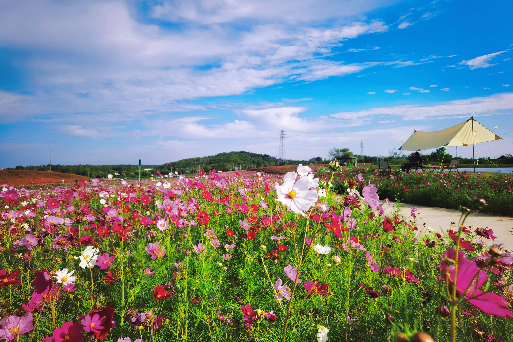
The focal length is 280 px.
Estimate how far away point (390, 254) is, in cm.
65.8
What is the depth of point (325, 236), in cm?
68.2
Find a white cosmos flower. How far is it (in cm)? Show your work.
Position in the image: (296, 193)
Edges: (283, 180), (310, 206)
Span in pixels = sqrt((310 - 283)**2 + (206 - 180)**2) = 37 px
True span ~ 6.5 cm
Distance from the camera = focal length * true span / span in pixels = 280 * 6.5 / 37 = 49.2 cm
